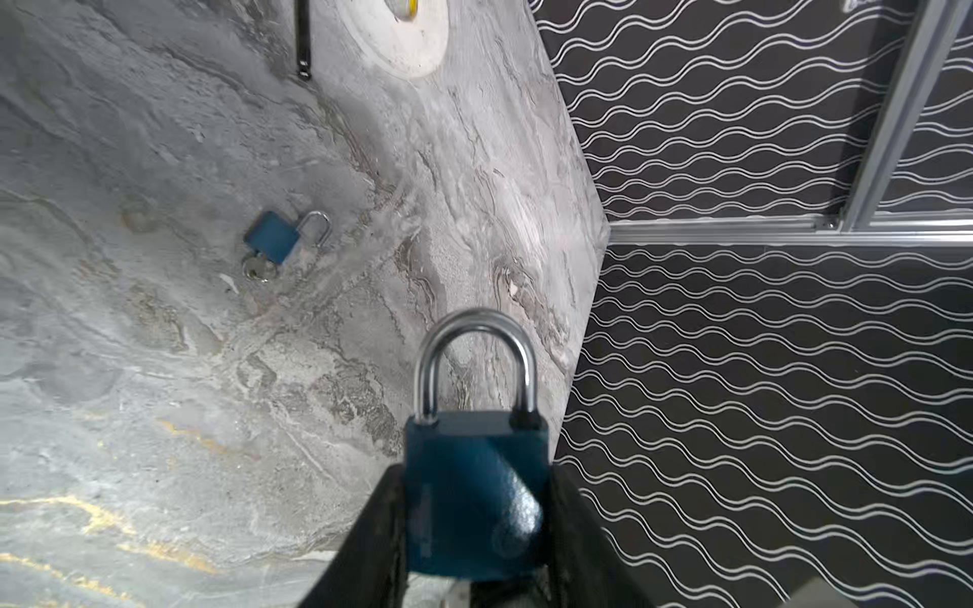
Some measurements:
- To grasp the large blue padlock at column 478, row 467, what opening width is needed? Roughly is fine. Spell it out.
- three centimetres
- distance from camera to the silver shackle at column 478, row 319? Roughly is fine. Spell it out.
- nine centimetres
